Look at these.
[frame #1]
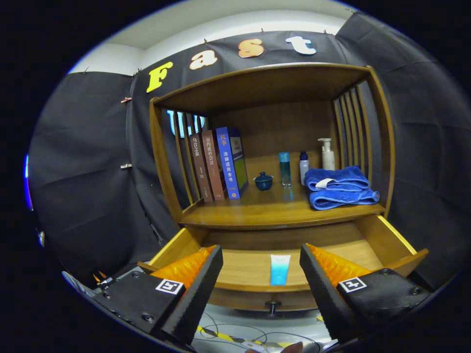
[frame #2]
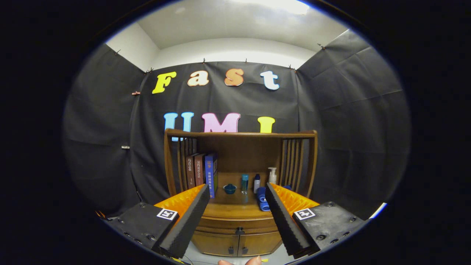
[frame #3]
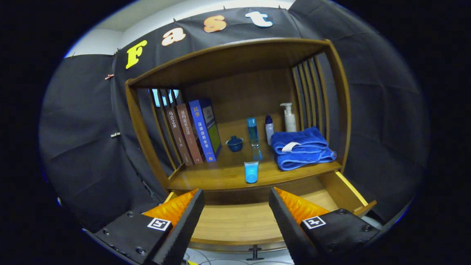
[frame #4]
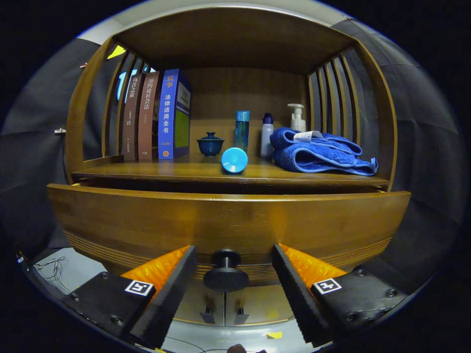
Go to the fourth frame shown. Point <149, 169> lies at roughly 0.216 meters from the camera.
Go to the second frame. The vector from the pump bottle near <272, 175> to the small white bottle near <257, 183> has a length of 0.095 meters.
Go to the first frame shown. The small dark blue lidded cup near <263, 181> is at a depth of 0.540 meters.
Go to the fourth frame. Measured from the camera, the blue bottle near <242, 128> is 0.399 meters away.
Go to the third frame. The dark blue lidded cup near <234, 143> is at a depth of 0.511 meters.
